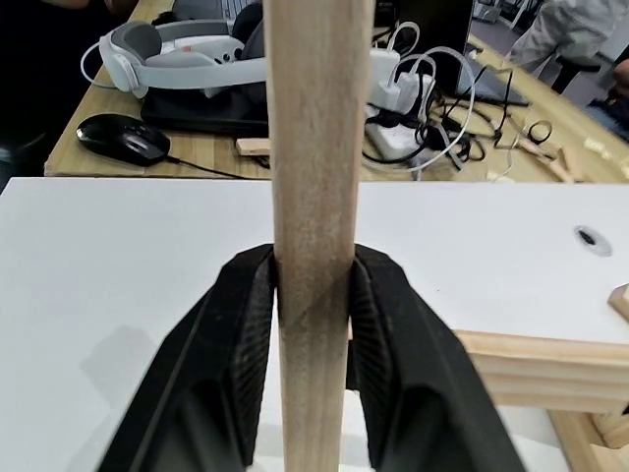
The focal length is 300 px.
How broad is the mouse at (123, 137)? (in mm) Roughly 61 millimetres.
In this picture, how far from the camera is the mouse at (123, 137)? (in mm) Maybe 369 millimetres.
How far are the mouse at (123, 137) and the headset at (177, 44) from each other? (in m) Roughly 0.224 metres.
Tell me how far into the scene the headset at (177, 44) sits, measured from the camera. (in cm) I'd estimate 48.4 centimetres.
